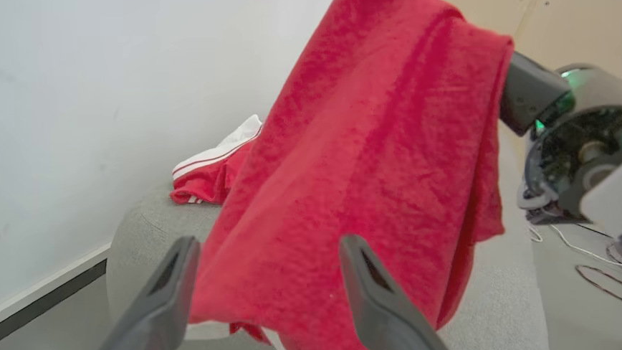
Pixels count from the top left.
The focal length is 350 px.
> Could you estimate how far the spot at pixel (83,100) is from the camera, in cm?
approximately 54.6 centimetres
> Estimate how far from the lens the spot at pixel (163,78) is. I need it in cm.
approximately 70.4 centimetres
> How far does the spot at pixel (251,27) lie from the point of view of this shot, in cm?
approximately 93.0 centimetres
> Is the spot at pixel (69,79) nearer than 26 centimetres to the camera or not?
no
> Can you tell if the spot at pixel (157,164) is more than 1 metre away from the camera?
no
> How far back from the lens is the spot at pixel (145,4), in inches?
approximately 24.0 inches
